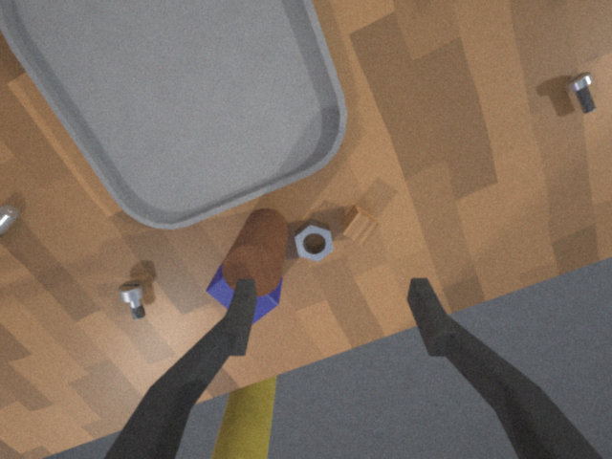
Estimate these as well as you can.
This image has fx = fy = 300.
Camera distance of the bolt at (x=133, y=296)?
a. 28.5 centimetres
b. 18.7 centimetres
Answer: a.
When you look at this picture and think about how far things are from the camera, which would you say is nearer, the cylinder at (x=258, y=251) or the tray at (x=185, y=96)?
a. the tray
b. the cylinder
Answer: b.
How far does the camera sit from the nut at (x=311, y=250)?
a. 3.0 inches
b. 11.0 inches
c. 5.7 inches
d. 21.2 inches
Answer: b.
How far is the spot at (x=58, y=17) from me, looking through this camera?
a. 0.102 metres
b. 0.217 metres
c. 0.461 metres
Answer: b.
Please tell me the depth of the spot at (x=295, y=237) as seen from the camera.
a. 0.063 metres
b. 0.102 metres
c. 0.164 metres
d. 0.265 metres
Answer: d.
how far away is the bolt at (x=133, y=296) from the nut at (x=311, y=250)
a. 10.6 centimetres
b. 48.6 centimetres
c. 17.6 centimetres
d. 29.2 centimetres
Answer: c.
